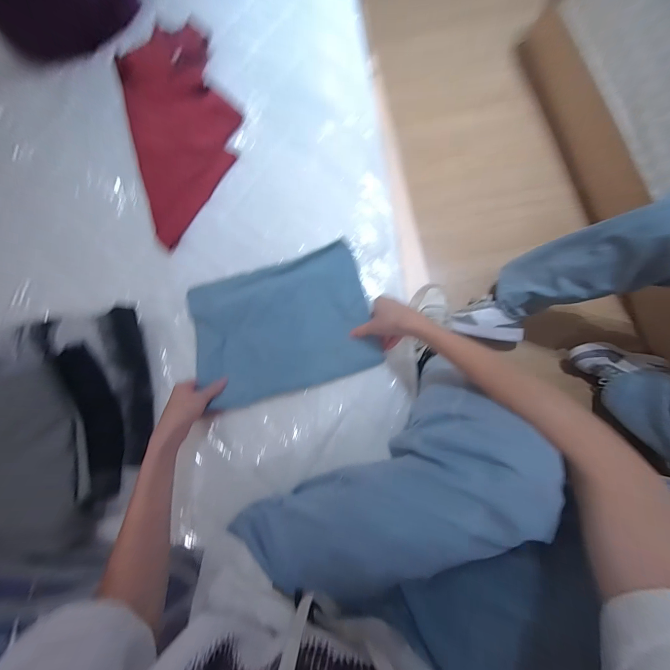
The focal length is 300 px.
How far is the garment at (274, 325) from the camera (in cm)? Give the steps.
Edge pixels: (196, 354), (368, 300)
Real size ≈ 32.2 cm
Size in the image = √((368 - 196)² + (354 - 300)²) = 180 px
Depth = focal length · real size / size in the image = 300 · 32.2 / 180 = 53.7 cm
